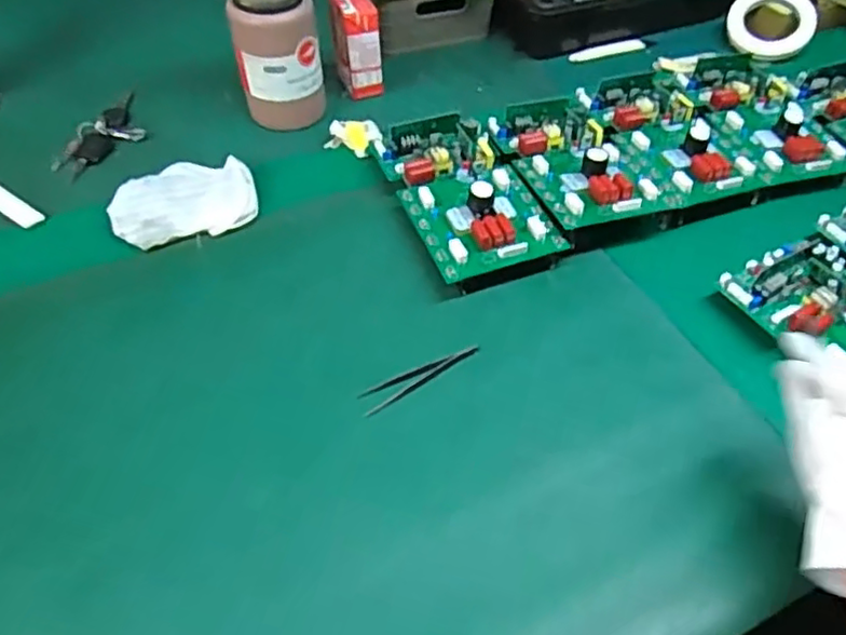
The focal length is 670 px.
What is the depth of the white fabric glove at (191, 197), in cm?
66.7
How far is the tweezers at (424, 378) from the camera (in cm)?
56.0
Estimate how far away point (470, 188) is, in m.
0.66
